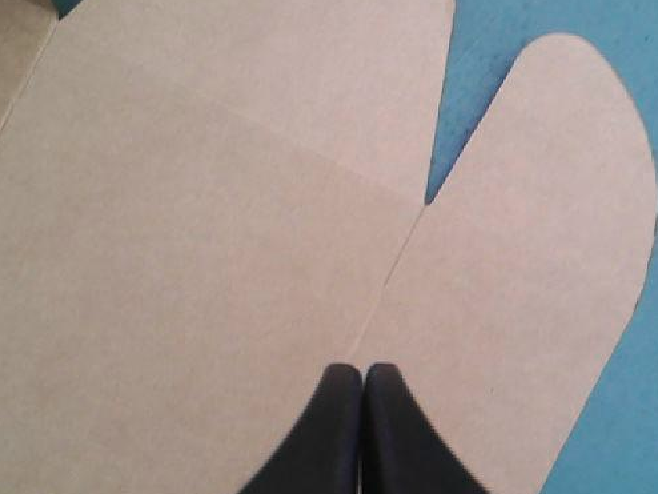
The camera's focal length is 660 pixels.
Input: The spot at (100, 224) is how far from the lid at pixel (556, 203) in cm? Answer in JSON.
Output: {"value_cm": 20.2}
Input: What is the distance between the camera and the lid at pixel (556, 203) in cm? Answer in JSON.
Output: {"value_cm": 28.5}
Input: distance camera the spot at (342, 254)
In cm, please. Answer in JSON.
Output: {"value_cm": 29.1}
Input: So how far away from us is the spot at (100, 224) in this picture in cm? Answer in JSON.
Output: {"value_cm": 30.0}
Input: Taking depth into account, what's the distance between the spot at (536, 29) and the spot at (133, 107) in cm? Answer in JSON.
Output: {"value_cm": 18.2}
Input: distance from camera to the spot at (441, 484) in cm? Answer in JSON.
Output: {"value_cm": 8.0}
